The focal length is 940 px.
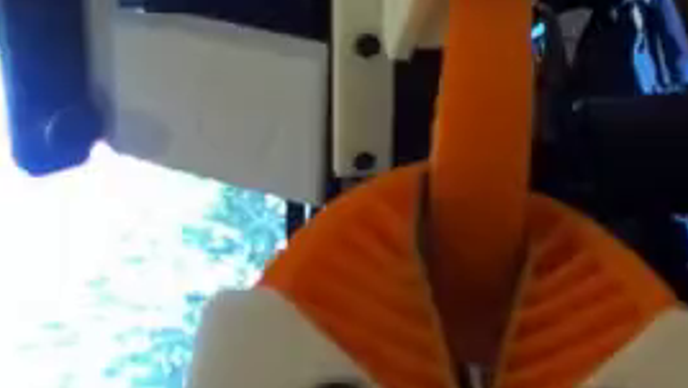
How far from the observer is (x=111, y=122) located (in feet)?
1.176

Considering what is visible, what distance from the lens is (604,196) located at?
0.434 meters

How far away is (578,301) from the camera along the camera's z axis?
155 millimetres

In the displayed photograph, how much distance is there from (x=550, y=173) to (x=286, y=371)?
0.311 metres

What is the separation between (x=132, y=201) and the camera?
3260 mm

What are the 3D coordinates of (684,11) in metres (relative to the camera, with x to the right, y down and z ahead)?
(0.180, -0.097, 0.476)

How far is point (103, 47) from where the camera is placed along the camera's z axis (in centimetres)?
35.0

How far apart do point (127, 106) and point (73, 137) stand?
2.4 cm

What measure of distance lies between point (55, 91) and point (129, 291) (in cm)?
283.5

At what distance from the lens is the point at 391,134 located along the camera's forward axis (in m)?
0.314

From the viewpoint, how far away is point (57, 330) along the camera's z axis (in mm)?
3032

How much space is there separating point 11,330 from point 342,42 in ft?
9.587

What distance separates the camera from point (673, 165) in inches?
16.97

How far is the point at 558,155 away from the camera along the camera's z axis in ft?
1.415

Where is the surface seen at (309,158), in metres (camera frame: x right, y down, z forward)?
(-0.012, -0.013, 0.334)

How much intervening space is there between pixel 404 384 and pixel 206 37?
21.6 centimetres

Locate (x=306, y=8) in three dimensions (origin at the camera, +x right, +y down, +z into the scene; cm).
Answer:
(-1.4, -7.0, 35.7)
